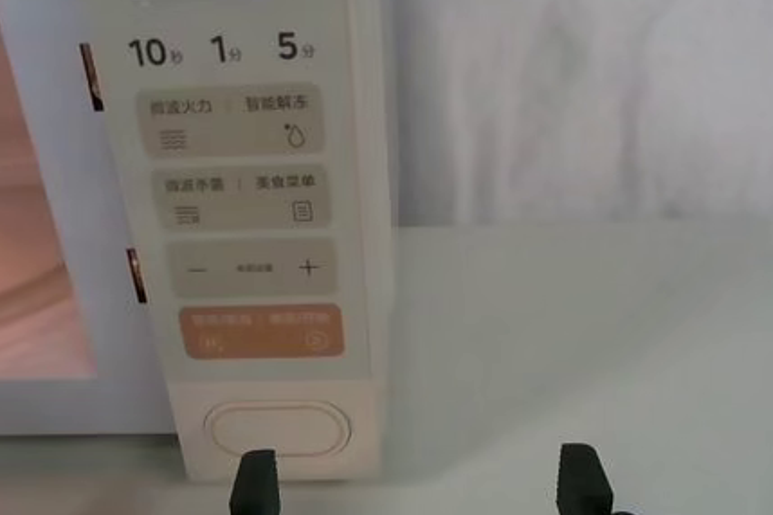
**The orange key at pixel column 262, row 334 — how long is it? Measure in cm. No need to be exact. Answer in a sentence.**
That's around 6 cm.

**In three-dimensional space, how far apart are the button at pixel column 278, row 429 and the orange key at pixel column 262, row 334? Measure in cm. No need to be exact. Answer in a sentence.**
I get 5 cm.

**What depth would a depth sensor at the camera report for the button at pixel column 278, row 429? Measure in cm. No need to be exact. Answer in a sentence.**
Its depth is about 28 cm.

